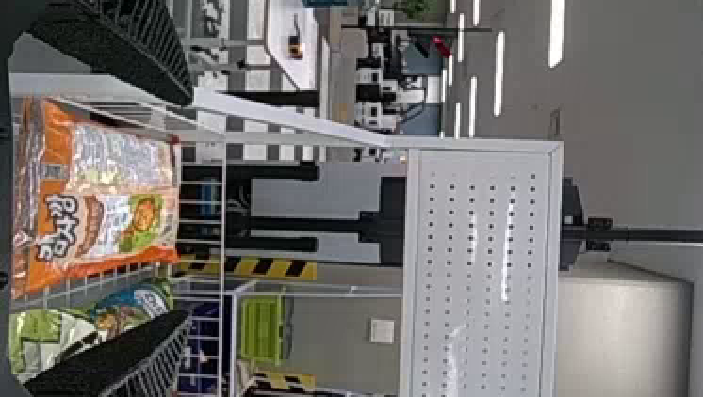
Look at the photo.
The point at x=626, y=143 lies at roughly 101.5 inches from the camera.
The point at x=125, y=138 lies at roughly 16.9 inches from the camera.
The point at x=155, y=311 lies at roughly 18.7 inches from the camera.
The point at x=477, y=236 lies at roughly 20.4 inches from the camera.
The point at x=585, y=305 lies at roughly 81.4 inches from the camera.
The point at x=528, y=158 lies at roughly 20.2 inches from the camera.
